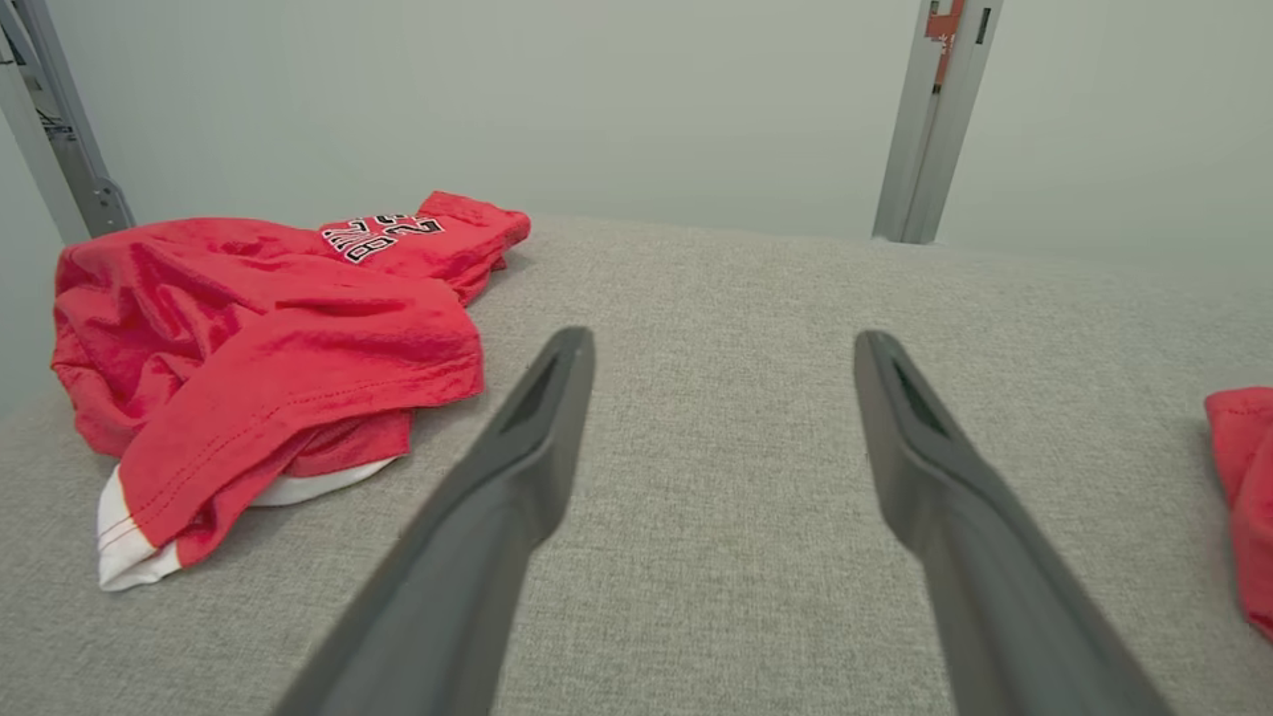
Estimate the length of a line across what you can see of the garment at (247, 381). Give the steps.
Physical size ≈ 15.3 cm
Edge pixels: (76, 419), (476, 332)
Apparent size = √((476 − 76)² + (419 − 332)²) = 409 px
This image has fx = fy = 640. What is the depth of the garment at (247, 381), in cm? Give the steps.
Depth = focal length × physical size ÷ apparent size = 640 × 15.3 ÷ 409 = 23.9 cm
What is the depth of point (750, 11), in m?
0.653
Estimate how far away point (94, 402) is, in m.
0.236
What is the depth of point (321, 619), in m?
0.198
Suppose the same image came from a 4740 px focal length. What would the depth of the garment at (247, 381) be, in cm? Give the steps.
Depth = focal length × physical size ÷ apparent size = 4740 × 15.3 ÷ 409 = 177.3 cm
